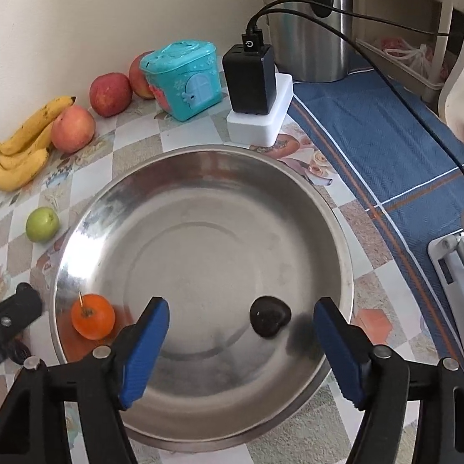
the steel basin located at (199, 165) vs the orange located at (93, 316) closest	The orange.
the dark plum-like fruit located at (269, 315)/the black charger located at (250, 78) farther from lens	The black charger.
